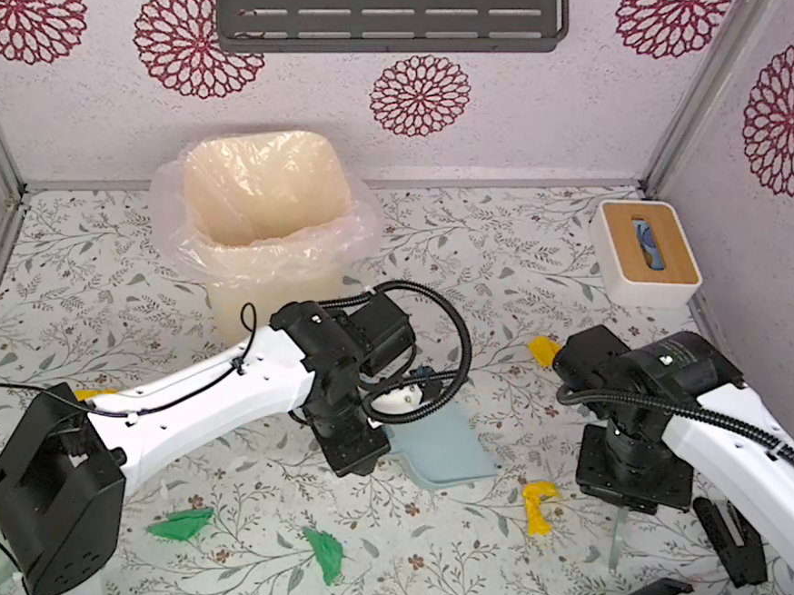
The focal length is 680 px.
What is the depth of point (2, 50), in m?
1.056
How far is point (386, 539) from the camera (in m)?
0.850
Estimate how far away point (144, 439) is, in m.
0.469
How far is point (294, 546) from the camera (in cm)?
84.5
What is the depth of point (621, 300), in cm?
107.3
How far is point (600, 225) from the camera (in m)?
1.113
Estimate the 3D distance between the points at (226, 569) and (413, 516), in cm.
24.4
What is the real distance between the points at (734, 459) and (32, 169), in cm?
115.1
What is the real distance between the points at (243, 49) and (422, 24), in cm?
29.3
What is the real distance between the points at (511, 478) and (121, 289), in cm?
65.2
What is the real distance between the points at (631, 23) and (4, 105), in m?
1.020
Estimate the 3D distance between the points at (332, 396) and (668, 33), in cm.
84.8
